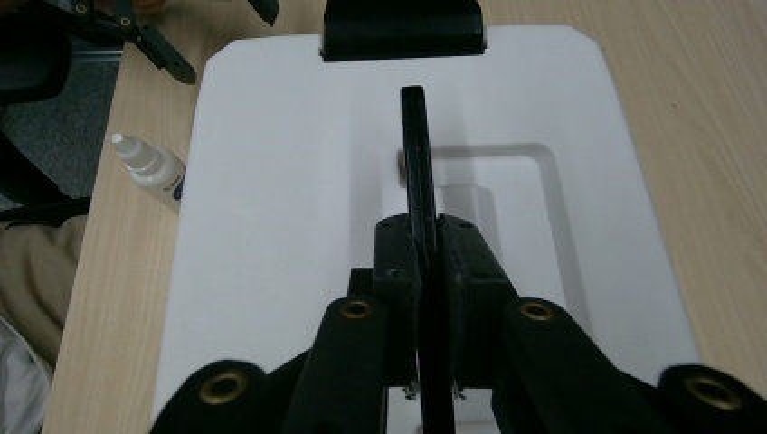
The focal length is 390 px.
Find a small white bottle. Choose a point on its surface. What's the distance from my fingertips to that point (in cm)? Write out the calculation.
Where the fingertips would meet: pixel (413, 247), depth ~ 11.2 cm
Small white bottle: pixel (156, 167), depth ~ 24.2 cm
Ahead = object depth - fingertip depth = 24.2 - 11.2 = 13.0 cm
Right of the fingertips ~ -14.9 cm
Down from the fingertips ~ -4.0 cm
Distance = sqrt(ahead**2 + right**2 + down**2) = sqrt(13.0**2 + (-14.9)**2 + (-4.0)**2) = 20.2 cm
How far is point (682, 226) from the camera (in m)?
0.290
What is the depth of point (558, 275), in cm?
12.8
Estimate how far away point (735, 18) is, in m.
0.355
